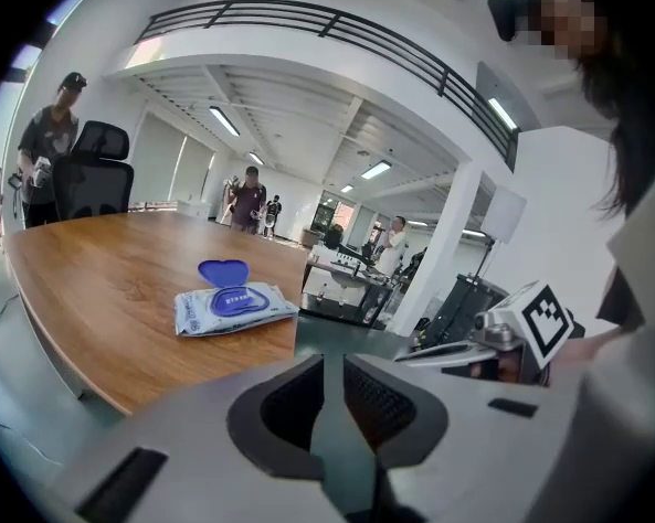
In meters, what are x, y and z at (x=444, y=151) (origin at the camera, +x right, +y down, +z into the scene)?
(1.681, -1.623, 1.877)

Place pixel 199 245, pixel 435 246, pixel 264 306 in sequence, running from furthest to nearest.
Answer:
pixel 435 246, pixel 199 245, pixel 264 306

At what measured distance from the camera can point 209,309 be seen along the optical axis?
9.24 inches

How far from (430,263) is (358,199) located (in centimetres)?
297.7

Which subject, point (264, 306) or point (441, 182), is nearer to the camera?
point (264, 306)

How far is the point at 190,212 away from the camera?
3359 millimetres

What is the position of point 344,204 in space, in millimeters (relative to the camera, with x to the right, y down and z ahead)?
(433, -1508, 4274)

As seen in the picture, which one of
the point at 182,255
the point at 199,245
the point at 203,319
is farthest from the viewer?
the point at 199,245

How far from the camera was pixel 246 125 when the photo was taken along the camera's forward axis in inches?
109.35

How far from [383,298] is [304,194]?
3.524 meters

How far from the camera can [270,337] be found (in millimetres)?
267

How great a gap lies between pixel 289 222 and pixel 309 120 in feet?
8.380

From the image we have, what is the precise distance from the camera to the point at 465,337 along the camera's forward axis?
45.55 inches

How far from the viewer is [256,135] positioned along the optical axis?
3.266m

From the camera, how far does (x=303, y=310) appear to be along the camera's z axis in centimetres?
180.9

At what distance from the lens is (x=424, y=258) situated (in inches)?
74.35

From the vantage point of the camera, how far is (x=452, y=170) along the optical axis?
219.3 cm

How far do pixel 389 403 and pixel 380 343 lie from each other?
75.93 inches

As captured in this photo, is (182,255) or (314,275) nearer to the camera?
(182,255)

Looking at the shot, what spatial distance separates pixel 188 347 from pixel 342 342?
1537mm

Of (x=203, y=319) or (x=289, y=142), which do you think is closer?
(x=203, y=319)

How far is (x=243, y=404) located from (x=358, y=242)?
4.488m

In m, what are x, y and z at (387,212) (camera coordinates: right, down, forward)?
(1.596, -1.336, 4.252)
